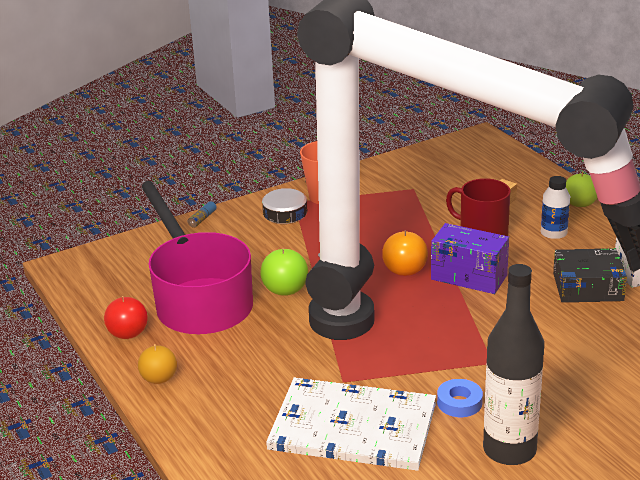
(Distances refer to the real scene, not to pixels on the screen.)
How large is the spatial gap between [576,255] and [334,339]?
0.446m

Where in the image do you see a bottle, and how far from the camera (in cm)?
(555,209), 215.1 cm

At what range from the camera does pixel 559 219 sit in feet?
7.091

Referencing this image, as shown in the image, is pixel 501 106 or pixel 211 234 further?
pixel 211 234

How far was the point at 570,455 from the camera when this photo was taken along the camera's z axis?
1689mm

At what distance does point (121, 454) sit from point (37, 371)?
41.7 cm

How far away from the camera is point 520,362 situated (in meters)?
1.583

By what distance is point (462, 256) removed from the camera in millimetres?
2027

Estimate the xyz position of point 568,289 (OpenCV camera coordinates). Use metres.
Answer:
(0.414, 0.082, 1.994)

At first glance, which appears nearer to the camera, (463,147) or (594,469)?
(594,469)

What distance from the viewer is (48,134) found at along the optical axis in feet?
13.864

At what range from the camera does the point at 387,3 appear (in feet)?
15.908

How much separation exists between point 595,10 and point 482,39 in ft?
1.638

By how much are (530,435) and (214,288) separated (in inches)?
22.39

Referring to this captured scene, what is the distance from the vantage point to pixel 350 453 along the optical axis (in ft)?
5.544

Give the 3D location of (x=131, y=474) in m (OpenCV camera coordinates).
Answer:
(-0.427, 0.531, 2.714)

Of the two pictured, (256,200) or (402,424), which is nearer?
(402,424)

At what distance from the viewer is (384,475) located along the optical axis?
1.669m
